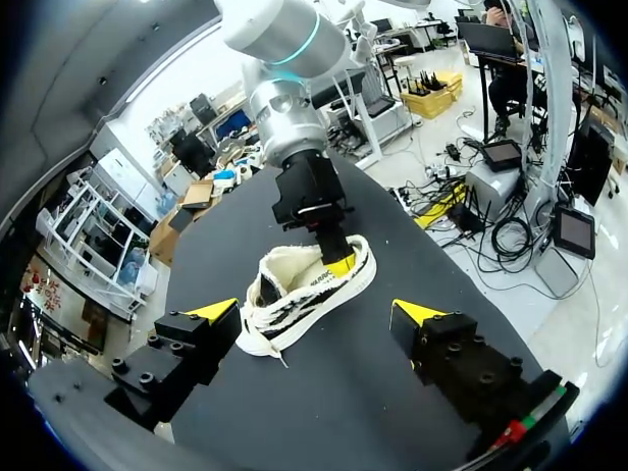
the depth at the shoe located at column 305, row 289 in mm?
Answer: 251 mm.
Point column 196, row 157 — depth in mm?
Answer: 3091 mm.
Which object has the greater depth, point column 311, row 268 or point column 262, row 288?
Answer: Point column 311, row 268.
